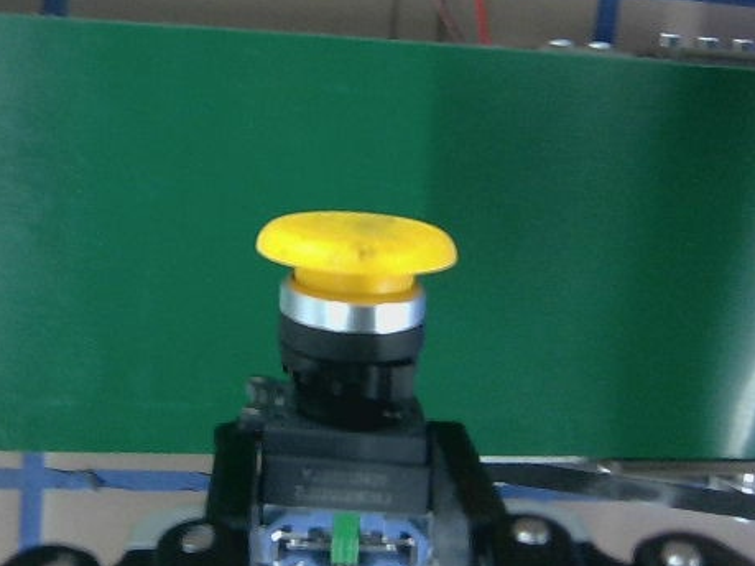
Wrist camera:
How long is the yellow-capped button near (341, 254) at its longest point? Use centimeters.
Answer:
around 4.1 centimeters
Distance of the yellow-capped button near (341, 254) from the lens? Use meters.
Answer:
around 0.152 meters
